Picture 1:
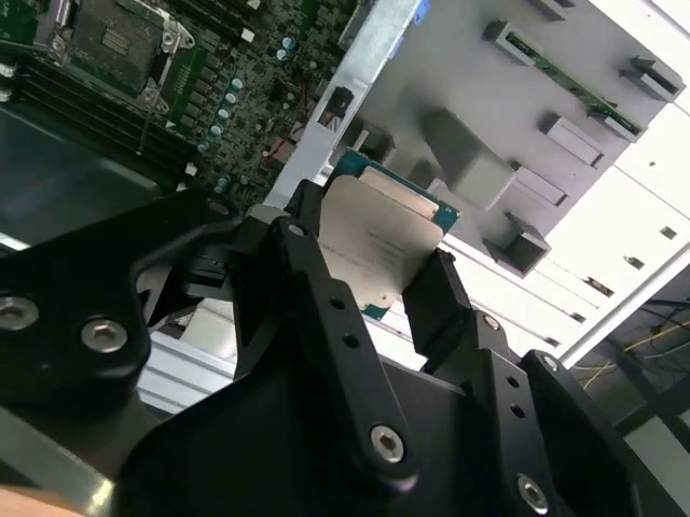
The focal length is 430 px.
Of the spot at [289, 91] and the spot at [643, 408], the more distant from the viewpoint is the spot at [643, 408].
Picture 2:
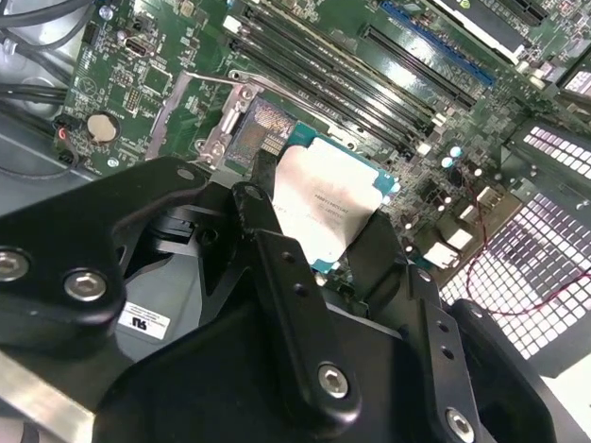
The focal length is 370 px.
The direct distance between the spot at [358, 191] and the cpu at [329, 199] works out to 1.2 centimeters.
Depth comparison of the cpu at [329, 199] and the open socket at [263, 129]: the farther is the open socket.
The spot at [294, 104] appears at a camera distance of 26.0 centimeters.
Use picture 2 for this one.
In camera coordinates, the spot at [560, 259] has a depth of 21.6 centimeters.
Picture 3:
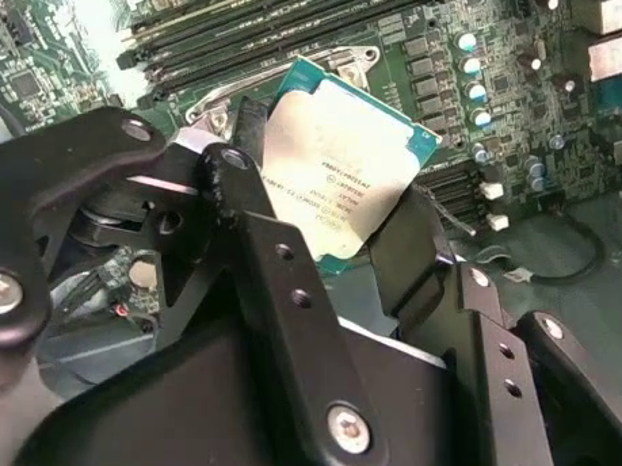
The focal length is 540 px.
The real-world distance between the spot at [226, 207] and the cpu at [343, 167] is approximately 5.6 centimeters.
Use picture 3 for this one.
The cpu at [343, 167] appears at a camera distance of 14.3 centimeters.
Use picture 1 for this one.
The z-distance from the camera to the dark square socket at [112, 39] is 31.8 centimeters.
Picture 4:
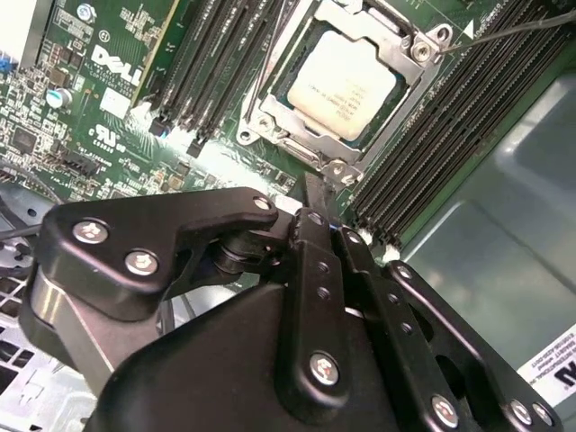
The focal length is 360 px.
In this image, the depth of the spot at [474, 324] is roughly 15.6 centimeters.
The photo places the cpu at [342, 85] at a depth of 17.6 centimeters.
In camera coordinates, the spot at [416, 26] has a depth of 17.0 centimeters.
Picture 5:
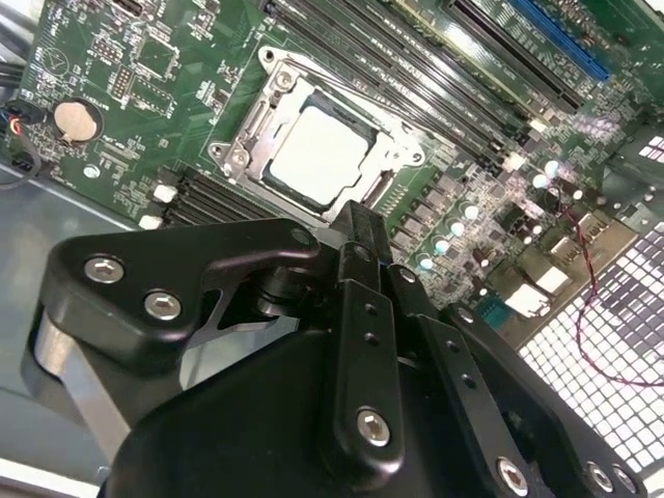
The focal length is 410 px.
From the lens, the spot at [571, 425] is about 8.8 centimeters away.
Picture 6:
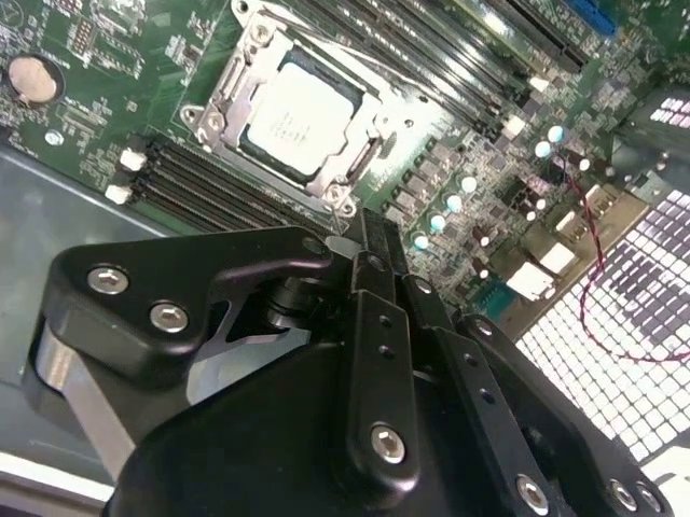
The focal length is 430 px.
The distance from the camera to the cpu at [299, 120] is 21.0 centimeters.
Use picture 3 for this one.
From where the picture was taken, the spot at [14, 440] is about 5.8 centimeters away.
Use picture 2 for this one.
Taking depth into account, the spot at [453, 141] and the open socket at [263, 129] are 14.0 centimeters apart.
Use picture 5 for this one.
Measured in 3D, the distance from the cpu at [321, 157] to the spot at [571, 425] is 16.8 centimeters.
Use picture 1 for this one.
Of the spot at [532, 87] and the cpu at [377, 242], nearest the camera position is the cpu at [377, 242].
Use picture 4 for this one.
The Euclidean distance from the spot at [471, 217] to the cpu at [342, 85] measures 9.8 centimeters.
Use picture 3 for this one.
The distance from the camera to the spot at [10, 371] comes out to 6.0 centimeters.
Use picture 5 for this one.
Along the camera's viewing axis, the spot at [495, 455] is 6.7 centimeters out.
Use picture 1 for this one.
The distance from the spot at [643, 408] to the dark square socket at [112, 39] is 203.7 centimeters.
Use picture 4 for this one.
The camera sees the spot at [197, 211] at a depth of 9.4 centimeters.
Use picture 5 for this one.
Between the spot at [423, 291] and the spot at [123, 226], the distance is 18.7 centimeters.
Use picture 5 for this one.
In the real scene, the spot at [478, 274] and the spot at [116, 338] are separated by 24.5 centimeters, point to point.
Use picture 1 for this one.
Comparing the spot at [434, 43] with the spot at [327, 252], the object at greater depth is the spot at [434, 43].
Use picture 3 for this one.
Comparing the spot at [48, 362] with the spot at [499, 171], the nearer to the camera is the spot at [499, 171].
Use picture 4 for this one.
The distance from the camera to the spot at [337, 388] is 6.0 centimeters.
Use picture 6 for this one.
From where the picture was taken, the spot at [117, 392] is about 6.5 centimeters away.
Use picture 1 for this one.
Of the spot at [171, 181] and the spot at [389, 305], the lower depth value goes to the spot at [389, 305].
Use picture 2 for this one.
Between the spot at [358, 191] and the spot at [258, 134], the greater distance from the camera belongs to the spot at [258, 134].
